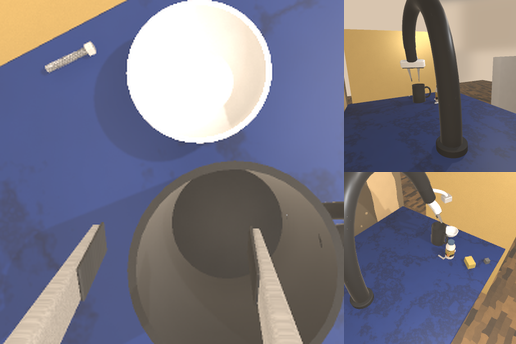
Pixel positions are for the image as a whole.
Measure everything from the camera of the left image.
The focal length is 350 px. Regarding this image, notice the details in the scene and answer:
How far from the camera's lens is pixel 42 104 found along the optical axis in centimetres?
23.8

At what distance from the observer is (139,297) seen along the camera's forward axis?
127 millimetres

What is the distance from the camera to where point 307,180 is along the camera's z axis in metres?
0.217

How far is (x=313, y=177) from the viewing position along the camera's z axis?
0.216m

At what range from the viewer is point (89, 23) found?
233mm

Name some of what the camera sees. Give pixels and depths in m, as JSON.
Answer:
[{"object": "bolt", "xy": [72, 57], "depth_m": 0.229}, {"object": "mug", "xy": [211, 264], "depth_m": 0.222}, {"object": "bowl", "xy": [199, 71], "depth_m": 0.220}]
